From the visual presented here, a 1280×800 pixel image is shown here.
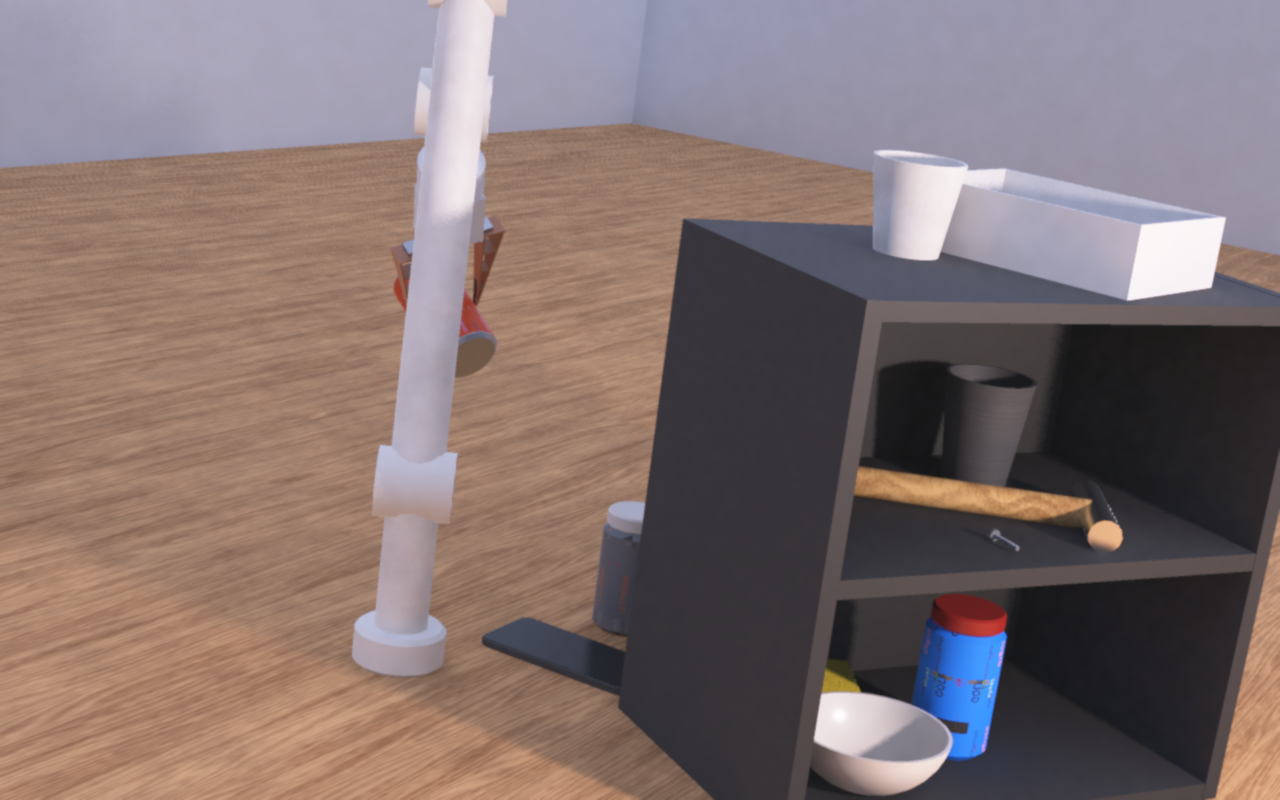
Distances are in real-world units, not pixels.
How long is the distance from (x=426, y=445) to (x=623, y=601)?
281 mm

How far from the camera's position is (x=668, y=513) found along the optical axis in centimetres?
159.3

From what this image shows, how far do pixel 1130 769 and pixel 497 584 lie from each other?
0.64 m

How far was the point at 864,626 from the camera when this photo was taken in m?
1.78

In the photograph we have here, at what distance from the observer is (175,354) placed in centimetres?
259.9

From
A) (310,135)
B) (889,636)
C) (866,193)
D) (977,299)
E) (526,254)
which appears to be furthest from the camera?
(866,193)

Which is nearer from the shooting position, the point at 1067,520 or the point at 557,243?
the point at 1067,520

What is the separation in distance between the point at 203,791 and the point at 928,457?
0.70 metres

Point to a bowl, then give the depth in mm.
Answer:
(876, 739), 1606 mm

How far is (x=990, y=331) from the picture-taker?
5.718ft

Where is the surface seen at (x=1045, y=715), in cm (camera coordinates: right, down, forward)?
(36.4, 28.3, 174.1)

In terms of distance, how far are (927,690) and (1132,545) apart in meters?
0.21

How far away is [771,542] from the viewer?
145.1cm

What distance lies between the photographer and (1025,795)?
1.57 meters

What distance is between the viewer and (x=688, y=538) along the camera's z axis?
1.56 meters

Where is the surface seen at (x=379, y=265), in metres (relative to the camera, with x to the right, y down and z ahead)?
(-0.444, -0.229, 3.309)

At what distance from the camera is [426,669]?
1.69 metres

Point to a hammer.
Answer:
(999,502)

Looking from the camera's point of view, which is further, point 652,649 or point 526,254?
point 526,254
